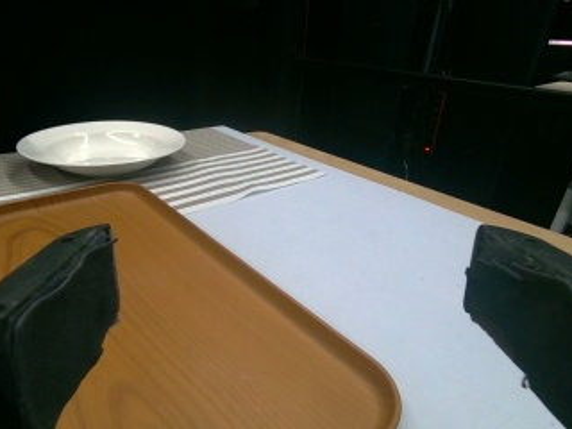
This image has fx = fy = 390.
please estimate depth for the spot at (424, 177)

Maybe 1874mm.

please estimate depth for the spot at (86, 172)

Maybe 453mm.

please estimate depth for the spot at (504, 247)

Maybe 80mm.

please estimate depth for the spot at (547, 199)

Maybe 1588mm.

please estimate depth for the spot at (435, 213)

Maybe 474mm.

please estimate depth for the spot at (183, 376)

Maybe 219mm.

